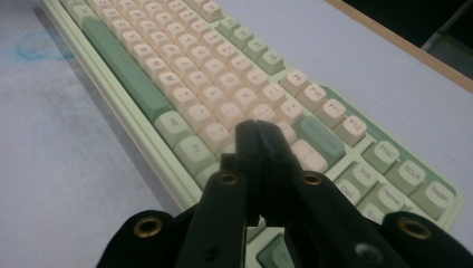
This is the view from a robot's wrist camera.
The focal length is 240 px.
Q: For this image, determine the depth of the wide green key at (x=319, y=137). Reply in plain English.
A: I'd estimate 16.4cm.
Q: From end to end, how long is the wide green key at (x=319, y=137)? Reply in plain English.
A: It measures roughly 3.5cm.
